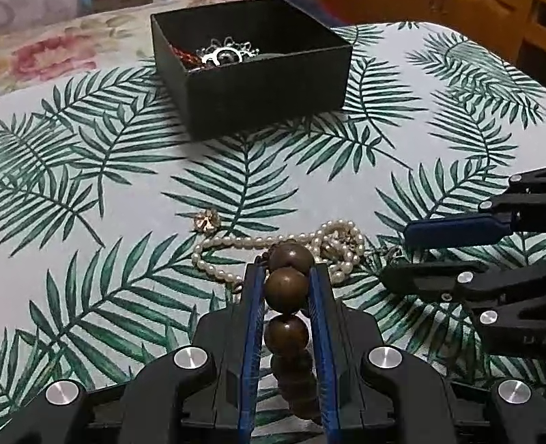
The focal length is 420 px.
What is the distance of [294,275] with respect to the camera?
0.397 ft

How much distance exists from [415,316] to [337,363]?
0.13 metres

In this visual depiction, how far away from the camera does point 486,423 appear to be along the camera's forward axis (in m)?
0.07

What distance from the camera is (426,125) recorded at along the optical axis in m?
0.32

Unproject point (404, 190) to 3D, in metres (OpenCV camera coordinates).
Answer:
(0.086, -0.019, 0.265)

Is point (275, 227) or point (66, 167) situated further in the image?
point (66, 167)

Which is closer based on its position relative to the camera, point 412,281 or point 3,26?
point 412,281

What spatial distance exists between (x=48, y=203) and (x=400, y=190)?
230 mm

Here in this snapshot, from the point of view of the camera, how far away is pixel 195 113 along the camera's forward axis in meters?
0.27

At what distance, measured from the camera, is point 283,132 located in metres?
0.30

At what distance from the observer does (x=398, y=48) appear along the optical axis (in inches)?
16.53

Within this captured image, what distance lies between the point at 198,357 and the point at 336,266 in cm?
14.4

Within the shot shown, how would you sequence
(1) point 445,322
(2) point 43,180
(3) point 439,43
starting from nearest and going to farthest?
(1) point 445,322 → (2) point 43,180 → (3) point 439,43

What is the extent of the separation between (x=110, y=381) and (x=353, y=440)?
0.14m

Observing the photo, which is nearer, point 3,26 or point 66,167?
point 66,167

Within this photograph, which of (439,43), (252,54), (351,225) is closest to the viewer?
(351,225)

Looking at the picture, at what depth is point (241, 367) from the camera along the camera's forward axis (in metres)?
0.08

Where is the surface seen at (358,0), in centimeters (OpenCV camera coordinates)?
(39.8, -102.2, 172.8)

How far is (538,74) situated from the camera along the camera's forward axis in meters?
1.23

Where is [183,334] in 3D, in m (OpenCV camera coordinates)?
(-0.043, 0.054, 0.193)

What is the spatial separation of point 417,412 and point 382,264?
164 mm

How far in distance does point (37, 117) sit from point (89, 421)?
319 mm

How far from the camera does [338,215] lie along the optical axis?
0.819ft
